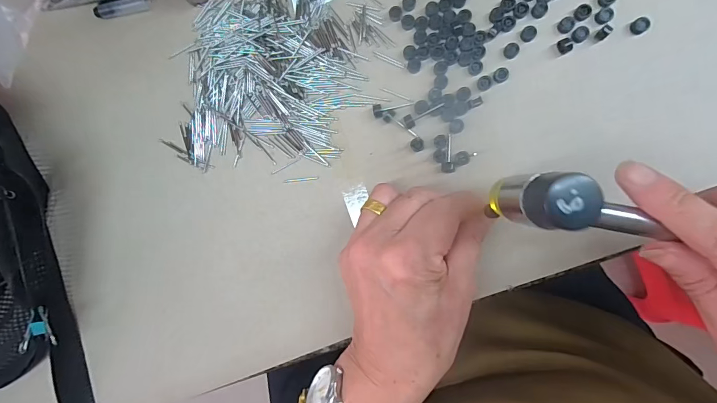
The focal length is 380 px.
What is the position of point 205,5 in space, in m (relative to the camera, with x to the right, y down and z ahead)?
(-0.115, -0.147, 0.276)

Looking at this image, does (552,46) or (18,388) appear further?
(18,388)

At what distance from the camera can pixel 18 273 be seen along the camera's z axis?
24.3cm

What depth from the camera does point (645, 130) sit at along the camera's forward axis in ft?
0.79

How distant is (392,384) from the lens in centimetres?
21.6

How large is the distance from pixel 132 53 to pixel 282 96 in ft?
0.44

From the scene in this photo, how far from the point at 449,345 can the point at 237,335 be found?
154 mm

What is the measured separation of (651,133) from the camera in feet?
0.79

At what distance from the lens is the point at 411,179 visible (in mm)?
263

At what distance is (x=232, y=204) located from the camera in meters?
0.28

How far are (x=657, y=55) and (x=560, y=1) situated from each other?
6.6 cm

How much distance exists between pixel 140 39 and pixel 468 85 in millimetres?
254

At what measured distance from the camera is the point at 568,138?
24.6 cm

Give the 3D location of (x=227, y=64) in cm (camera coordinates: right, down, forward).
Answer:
(-9.7, -10.1, 27.3)

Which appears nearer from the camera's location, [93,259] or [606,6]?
[606,6]

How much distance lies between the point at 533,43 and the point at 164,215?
0.28 m

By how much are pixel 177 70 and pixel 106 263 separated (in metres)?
0.16

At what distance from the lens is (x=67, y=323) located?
279 millimetres

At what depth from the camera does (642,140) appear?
0.790 ft

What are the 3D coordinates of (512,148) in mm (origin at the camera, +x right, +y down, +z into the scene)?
(98, -35, 252)
